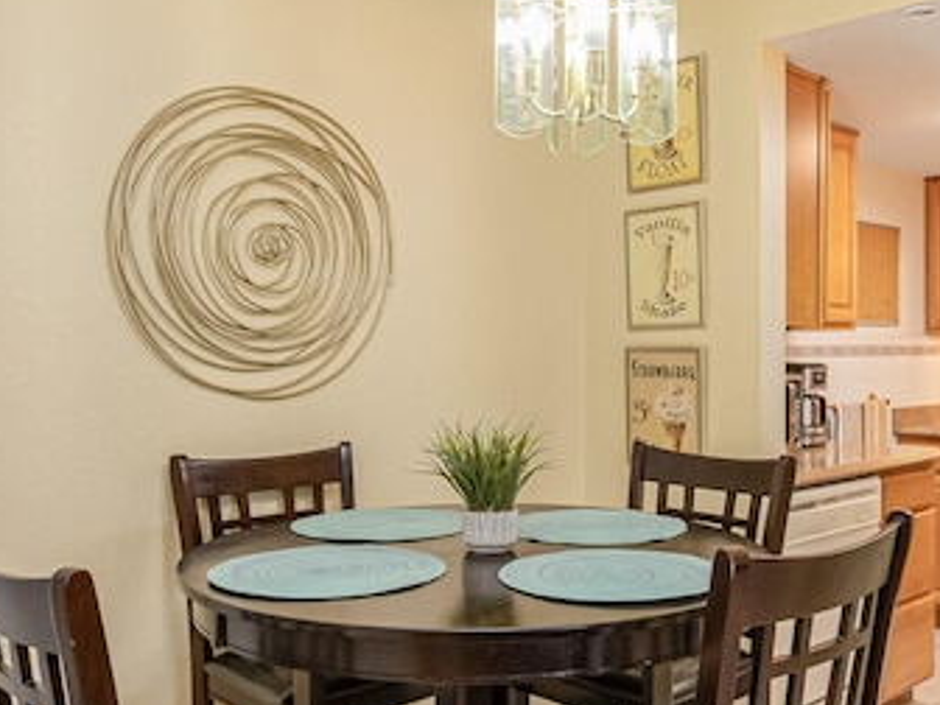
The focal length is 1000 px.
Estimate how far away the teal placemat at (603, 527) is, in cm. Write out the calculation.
Endpoints: (519, 527), (686, 527)
True size ~ 34.9 cm
Apparent size = 686 - 519 = 167 px
Depth = focal length * true size / apparent size = 1000 * 34.9 / 167 = 209.0 cm
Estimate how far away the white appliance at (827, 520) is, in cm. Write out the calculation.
Endpoints: (786, 526), (882, 511)
True size ~ 30.0 cm
Apparent size = sqrt((882 - 786)**2 + (526 - 511)**2) = 97 px
Depth = focal length * true size / apparent size = 1000 * 30.0 / 97 = 309.3 cm
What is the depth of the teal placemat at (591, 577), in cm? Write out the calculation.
Endpoints: (497, 577), (710, 577)
True size ~ 35.4 cm
Apparent size = 710 - 497 = 213 px
Depth = focal length * true size / apparent size = 1000 * 35.4 / 213 = 166.2 cm
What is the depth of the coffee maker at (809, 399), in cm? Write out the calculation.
Endpoints: (807, 362), (807, 447)
True size ~ 34.2 cm
Apparent size = 447 - 362 = 85 px
Depth = focal length * true size / apparent size = 1000 * 34.2 / 85 = 402.4 cm
